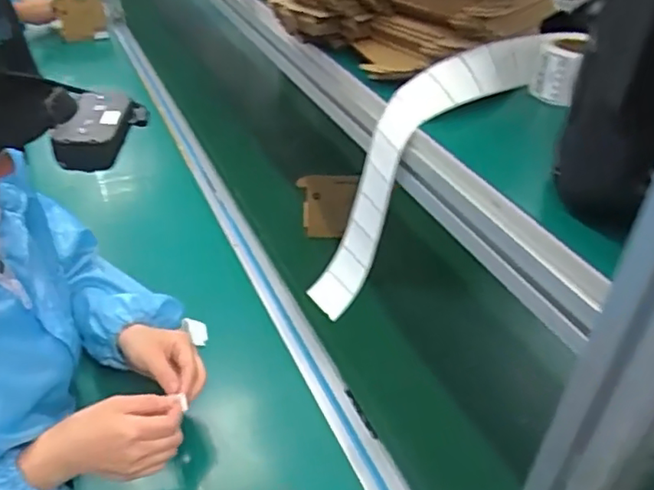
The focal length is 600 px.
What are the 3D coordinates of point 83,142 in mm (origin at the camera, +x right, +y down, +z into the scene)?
(-187, -79, 459)

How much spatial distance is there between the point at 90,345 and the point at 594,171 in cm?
64.6

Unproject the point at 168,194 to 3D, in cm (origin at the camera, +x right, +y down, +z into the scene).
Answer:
(-35.7, -11.5, 135.2)

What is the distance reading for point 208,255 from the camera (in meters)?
1.354

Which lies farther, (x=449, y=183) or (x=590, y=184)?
(x=449, y=183)

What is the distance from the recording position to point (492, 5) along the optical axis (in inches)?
18.61

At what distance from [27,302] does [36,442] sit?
14.6 centimetres

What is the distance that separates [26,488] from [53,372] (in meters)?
0.118

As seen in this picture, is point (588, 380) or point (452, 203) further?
point (452, 203)

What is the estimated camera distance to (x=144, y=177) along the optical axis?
53.32 inches

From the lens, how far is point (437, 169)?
18.61 inches

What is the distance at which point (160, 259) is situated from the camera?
4.366ft

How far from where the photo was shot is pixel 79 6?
1791mm

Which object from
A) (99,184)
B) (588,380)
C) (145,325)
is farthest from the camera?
(99,184)

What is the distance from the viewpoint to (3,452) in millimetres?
571

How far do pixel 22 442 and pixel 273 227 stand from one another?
59.8 centimetres

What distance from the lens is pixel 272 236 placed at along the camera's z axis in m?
1.117

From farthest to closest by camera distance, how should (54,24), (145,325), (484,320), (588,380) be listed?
(54,24)
(484,320)
(145,325)
(588,380)

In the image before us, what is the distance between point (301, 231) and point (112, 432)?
0.547 m

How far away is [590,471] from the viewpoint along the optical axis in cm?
33.0

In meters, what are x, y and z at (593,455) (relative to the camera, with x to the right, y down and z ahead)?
(0.144, 0.113, 0.323)

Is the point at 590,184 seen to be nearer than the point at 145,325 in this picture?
Yes

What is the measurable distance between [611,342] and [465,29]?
29.8 centimetres
